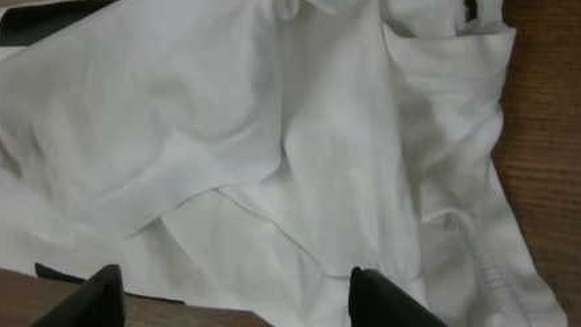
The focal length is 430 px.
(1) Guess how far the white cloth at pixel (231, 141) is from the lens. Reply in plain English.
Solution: Approximately 0.167 metres.
